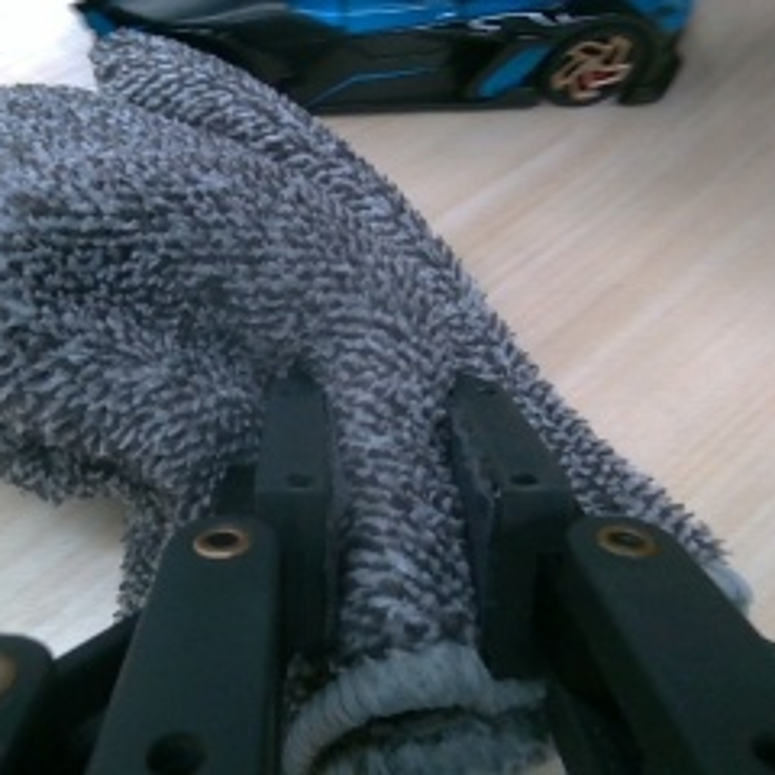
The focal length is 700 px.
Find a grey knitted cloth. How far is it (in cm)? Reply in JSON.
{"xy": [50, 259], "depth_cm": 8.3}
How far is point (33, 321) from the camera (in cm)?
8.1
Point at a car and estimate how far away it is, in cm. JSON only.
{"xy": [353, 56], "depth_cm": 14.8}
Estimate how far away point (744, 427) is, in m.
0.13
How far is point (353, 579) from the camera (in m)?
0.08
